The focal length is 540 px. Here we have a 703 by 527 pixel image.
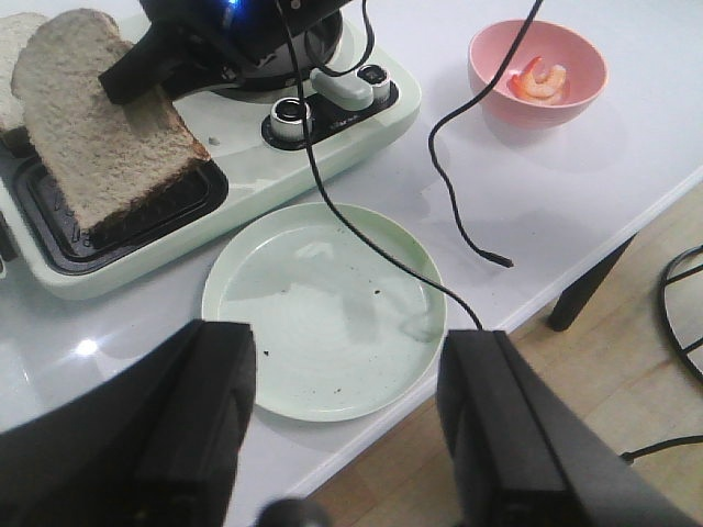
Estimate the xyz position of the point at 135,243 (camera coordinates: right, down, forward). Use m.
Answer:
(-0.154, 0.003, 0.385)

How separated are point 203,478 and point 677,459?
4.478 ft

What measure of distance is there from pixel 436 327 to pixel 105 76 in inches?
11.24

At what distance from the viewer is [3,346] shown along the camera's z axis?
0.40 meters

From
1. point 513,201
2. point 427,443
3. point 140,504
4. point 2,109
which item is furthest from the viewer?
point 427,443

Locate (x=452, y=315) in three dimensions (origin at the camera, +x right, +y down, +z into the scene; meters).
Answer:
(0.080, 0.061, 0.431)

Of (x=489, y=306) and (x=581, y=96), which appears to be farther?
(x=581, y=96)

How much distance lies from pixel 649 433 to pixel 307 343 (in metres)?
1.09

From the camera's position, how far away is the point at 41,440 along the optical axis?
0.07 meters

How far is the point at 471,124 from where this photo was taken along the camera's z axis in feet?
1.82

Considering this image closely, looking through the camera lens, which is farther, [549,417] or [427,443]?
[427,443]

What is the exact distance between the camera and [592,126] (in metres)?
0.56

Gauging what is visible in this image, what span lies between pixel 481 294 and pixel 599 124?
0.832 feet

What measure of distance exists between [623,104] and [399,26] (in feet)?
0.87

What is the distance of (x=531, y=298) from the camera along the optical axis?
0.45 metres

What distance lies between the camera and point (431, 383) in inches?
15.69

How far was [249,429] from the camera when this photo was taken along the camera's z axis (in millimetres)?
376

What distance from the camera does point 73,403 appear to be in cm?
8.0

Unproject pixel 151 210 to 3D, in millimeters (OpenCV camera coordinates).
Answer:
(-151, -22, 405)

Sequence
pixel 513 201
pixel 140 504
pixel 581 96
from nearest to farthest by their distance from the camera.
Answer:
pixel 140 504 < pixel 513 201 < pixel 581 96

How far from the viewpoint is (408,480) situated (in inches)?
43.19

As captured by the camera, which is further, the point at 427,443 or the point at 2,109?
the point at 427,443

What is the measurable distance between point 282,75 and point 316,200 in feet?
0.37
